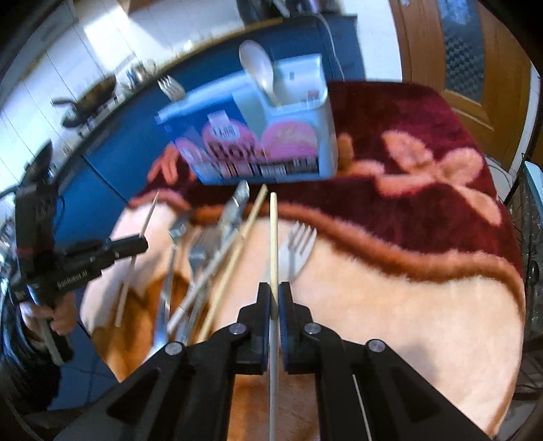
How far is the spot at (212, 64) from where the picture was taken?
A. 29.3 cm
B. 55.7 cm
B
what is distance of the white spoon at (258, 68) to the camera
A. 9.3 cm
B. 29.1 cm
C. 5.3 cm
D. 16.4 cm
D
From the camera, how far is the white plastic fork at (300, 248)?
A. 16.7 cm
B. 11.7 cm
A
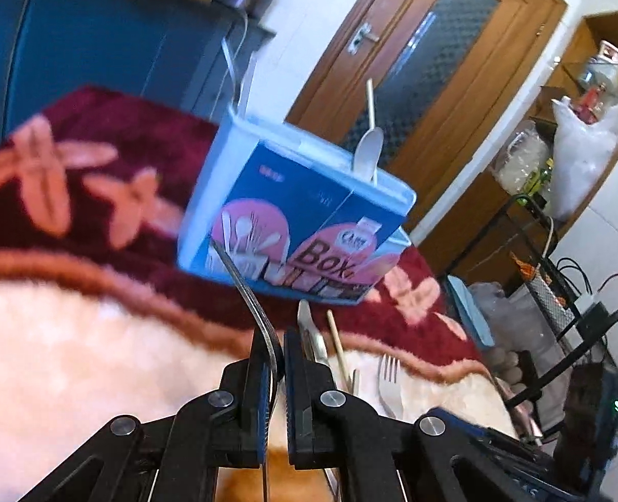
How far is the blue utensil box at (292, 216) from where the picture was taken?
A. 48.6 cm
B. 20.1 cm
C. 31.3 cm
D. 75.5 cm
B
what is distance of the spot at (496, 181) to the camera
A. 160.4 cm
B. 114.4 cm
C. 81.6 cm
B
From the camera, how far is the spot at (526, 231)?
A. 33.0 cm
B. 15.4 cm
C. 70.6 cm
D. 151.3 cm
C
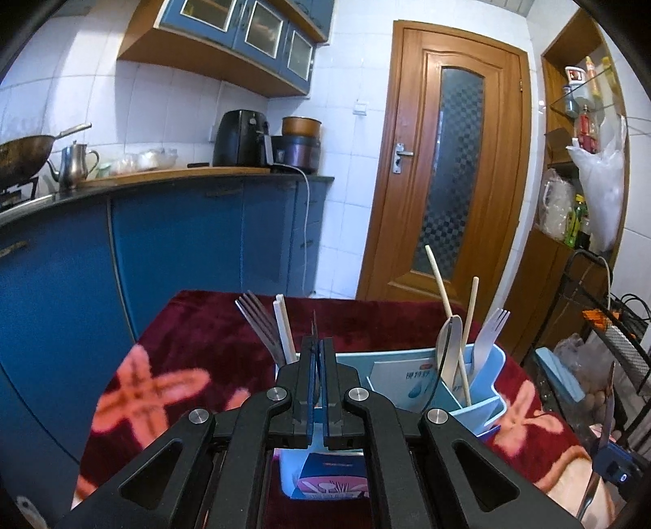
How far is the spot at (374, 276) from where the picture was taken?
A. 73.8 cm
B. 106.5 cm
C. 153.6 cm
C
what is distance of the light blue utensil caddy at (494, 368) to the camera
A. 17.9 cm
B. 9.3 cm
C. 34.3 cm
A
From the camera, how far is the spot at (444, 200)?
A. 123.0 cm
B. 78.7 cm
A
